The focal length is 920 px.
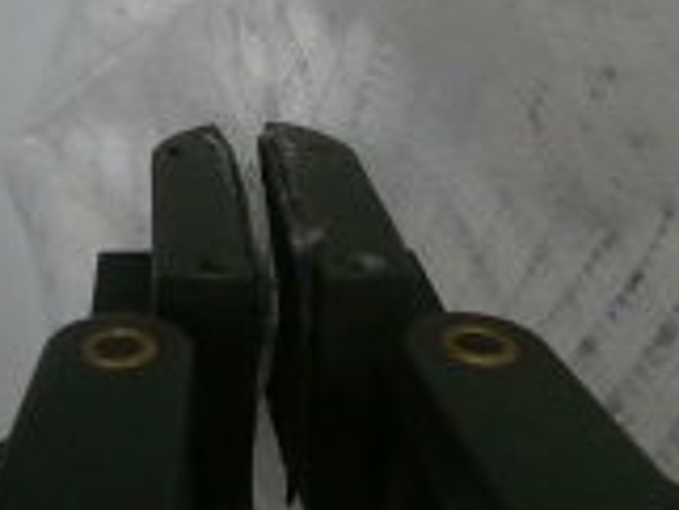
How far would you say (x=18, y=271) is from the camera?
0.12m

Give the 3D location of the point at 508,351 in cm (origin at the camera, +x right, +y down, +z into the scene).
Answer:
(1.3, 0.7, 7.5)

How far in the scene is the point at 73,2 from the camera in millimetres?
137

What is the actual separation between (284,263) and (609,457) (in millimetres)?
33

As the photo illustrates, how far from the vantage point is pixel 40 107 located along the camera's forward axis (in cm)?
12.8

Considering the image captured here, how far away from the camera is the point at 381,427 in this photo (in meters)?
0.08

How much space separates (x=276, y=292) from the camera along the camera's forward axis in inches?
3.47

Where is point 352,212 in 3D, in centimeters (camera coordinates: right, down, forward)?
(0.1, -0.4, 8.6)

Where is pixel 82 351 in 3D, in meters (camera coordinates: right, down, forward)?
(-0.020, 0.008, 0.071)

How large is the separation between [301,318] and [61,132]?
0.06m

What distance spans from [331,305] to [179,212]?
0.02 meters

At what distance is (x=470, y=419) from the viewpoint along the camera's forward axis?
67mm

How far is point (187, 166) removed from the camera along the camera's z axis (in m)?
0.09

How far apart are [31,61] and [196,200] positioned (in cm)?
6.4

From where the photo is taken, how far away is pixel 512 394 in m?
0.07

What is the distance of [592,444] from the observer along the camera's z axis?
0.07 meters
